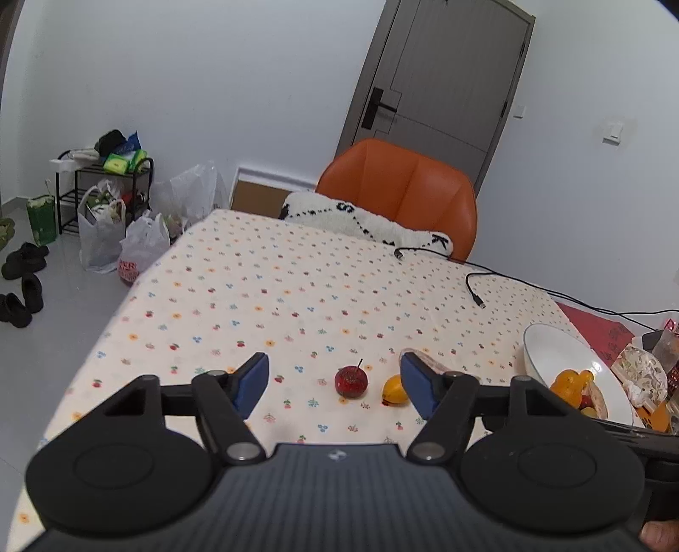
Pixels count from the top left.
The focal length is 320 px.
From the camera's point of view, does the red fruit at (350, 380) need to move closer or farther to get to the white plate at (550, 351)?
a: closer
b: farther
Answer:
b
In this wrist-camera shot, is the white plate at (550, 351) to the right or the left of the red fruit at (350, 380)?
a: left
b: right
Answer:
b
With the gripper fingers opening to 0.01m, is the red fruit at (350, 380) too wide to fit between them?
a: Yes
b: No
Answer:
a
